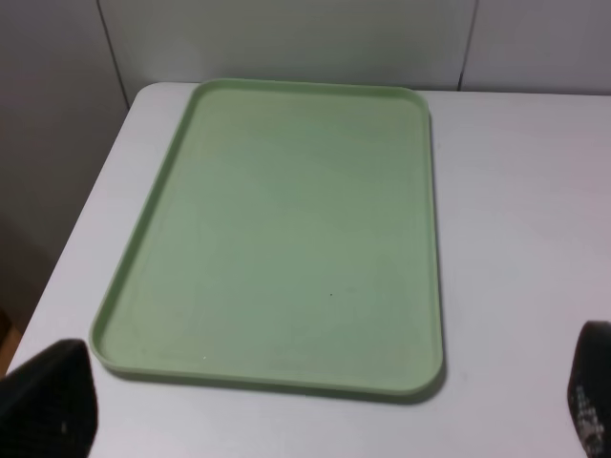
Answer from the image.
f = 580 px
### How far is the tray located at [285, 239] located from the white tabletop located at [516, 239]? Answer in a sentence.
They're about 207 mm apart.

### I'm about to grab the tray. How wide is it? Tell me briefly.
About 269 mm, judging by the image.

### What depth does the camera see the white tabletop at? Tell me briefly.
Roughly 524 mm.

